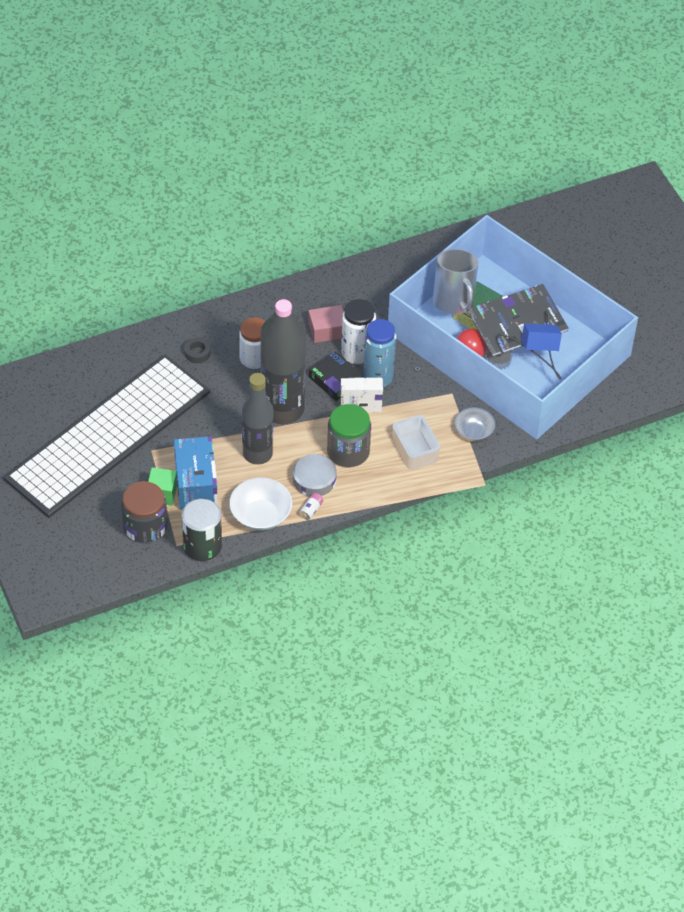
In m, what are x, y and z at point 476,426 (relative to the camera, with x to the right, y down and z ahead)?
(0.269, -0.059, 4.723)

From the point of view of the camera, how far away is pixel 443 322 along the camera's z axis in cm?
488.4

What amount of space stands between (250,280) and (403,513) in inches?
31.65

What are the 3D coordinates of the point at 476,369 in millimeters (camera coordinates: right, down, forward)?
(268, -173, 4712)

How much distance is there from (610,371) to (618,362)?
2.6 centimetres

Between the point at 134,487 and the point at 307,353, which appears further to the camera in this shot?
the point at 307,353

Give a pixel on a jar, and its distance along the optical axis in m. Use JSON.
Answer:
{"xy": [144, 511], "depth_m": 4.466}

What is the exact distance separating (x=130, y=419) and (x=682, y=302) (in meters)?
1.181

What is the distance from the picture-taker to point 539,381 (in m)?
4.797

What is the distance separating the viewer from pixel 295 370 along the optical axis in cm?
459.3

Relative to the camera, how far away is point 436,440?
4653mm

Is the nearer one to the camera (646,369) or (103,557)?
(103,557)

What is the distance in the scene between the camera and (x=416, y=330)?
4.786 metres

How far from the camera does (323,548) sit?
5.489 m

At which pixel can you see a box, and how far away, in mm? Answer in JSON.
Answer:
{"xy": [362, 393], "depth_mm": 4692}

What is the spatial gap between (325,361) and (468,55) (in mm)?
1963

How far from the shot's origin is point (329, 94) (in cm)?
637.9

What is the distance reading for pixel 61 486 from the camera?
4.591m

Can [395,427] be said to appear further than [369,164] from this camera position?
No
